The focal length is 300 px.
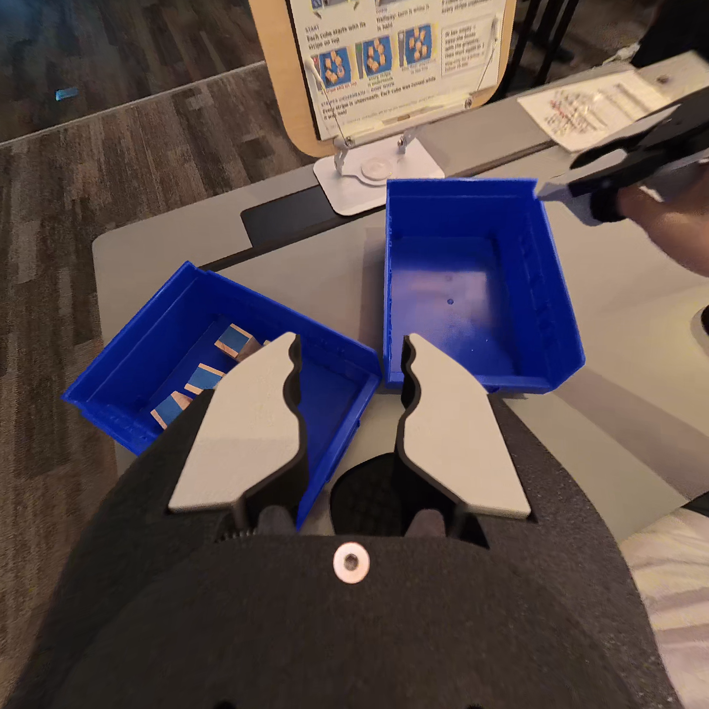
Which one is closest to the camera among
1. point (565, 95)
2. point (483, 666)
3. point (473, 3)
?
point (483, 666)

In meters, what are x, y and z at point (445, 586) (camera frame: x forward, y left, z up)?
(0.047, -0.014, -0.037)

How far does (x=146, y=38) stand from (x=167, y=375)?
11.738ft

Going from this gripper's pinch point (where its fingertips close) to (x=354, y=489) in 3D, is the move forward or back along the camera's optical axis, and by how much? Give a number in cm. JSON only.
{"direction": "forward", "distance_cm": 20.8}

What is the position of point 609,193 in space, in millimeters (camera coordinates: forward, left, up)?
(261, -224, 141)

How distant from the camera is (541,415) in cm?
39.2

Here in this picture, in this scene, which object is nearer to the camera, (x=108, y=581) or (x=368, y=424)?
(x=108, y=581)

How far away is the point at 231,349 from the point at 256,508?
1.223 feet

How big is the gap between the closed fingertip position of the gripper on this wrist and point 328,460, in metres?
0.229

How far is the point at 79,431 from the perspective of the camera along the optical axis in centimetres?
116.1

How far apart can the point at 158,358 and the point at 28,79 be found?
3.586m

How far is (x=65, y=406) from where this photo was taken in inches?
47.46

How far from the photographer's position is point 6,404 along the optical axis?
122.4 centimetres

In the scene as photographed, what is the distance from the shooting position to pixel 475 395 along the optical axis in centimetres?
9.3

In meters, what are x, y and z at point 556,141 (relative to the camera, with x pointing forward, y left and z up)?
(0.595, -0.404, 0.425)

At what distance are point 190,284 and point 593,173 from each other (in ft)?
1.499

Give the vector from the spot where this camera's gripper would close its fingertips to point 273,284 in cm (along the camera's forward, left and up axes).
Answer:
(34.9, 13.3, 10.8)

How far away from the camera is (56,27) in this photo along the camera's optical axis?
2.601 metres

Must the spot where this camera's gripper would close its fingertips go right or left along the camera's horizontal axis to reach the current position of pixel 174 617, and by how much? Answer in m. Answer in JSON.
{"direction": "left", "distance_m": 0.025}

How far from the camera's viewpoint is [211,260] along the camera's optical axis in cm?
52.0

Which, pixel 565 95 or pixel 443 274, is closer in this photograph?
pixel 443 274

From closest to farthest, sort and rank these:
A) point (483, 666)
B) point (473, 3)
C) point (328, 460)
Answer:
point (483, 666)
point (328, 460)
point (473, 3)

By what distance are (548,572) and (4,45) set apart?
4715 millimetres

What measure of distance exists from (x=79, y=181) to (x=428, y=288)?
2.351 m

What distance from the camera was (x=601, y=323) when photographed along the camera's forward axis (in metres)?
0.439

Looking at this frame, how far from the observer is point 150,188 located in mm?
1690

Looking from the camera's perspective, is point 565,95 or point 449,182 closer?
point 449,182
